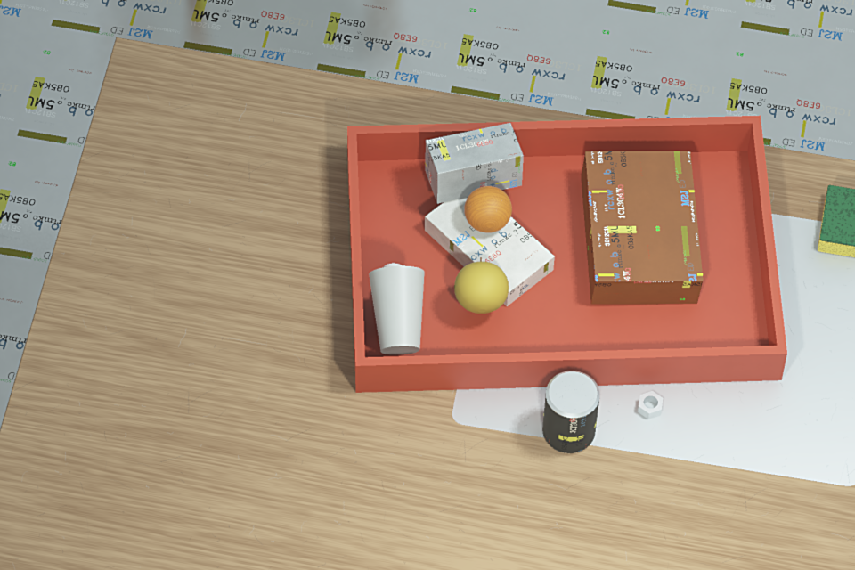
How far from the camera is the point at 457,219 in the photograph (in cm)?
479.6

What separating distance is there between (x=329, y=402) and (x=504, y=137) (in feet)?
1.514

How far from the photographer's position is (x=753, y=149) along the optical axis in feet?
15.914

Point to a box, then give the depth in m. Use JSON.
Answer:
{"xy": [473, 162], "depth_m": 4.762}

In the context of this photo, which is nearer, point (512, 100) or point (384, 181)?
point (384, 181)

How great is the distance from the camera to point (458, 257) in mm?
4796

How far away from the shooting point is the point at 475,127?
4.838 m

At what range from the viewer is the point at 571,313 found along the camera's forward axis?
476.2cm

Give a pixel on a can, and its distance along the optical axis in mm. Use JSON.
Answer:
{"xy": [571, 411], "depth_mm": 4556}

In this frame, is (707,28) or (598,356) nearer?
(598,356)

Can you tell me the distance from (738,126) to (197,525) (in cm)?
98.9

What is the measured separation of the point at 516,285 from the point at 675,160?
30.5 centimetres

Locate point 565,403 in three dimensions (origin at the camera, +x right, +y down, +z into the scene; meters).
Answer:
(0.188, 0.161, 4.563)

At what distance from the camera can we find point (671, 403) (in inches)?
184.71

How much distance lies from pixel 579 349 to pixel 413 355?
23.5 cm

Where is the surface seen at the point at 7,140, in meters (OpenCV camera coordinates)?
(-0.742, -0.256, 5.915)

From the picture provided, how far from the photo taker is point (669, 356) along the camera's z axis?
182.83 inches

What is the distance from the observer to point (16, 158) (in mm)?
5896
